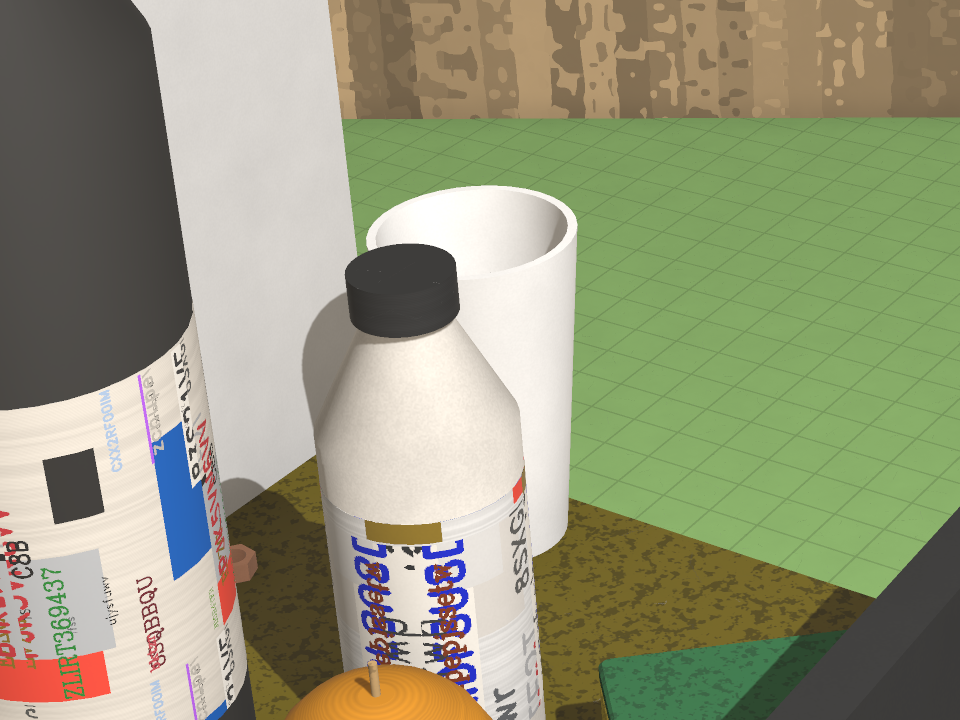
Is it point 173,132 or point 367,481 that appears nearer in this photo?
point 367,481

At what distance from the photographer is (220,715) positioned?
70.9 cm

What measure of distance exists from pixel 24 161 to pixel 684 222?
94.96 inches

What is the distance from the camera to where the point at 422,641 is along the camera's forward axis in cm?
70.8

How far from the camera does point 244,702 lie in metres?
0.72

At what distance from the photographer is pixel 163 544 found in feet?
2.20

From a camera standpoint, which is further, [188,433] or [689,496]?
[689,496]

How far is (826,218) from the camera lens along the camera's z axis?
2970mm

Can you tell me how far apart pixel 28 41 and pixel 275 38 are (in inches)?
9.44

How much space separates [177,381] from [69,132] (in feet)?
0.27

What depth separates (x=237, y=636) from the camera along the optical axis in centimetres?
71.6

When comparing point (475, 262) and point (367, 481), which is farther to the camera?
point (475, 262)

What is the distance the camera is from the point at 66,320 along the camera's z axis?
0.63m

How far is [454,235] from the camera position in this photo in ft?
2.74

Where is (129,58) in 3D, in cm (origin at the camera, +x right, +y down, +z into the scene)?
(-8.6, -7.4, 62.2)

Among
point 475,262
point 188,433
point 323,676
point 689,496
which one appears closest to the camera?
point 188,433

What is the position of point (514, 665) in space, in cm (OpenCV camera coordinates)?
(1.0, 8.7, 72.4)

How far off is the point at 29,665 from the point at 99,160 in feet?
0.47

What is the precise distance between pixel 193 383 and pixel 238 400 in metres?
0.20

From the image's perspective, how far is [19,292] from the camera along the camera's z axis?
62.1cm

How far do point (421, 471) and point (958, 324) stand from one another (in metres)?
2.11

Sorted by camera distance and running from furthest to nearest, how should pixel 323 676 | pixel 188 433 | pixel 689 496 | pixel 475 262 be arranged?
pixel 689 496 > pixel 475 262 > pixel 323 676 > pixel 188 433

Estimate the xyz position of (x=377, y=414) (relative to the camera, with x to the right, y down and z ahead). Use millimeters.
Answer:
(-27, 15, 683)
